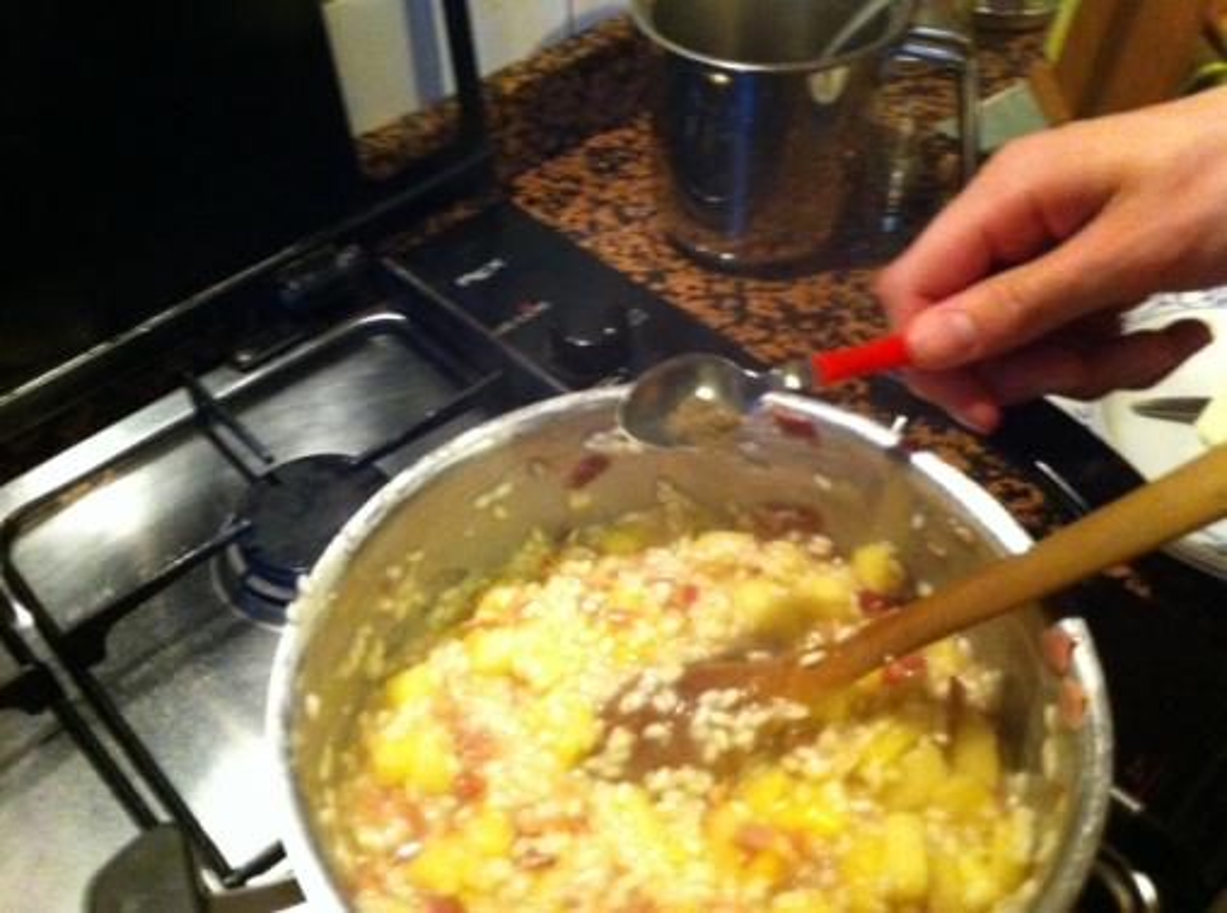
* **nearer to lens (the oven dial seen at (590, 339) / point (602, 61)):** oven dial seen at (590, 339)
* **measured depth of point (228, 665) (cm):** 71.1
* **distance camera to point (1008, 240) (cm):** 65.8
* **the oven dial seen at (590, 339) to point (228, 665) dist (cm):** 19.2
